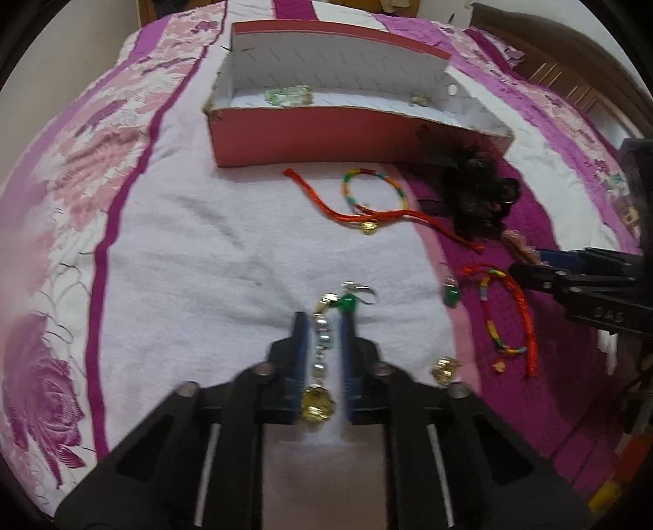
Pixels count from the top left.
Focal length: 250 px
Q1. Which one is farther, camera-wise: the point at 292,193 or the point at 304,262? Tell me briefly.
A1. It would be the point at 292,193.

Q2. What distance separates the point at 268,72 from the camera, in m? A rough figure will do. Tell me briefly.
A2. I'd say 0.22 meters.

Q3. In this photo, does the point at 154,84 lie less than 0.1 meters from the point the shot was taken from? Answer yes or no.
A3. no

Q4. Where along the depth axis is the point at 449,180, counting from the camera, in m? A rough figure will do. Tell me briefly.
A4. About 0.15 meters.

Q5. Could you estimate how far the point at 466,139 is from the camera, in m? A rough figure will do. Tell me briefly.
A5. 0.16 meters or so.

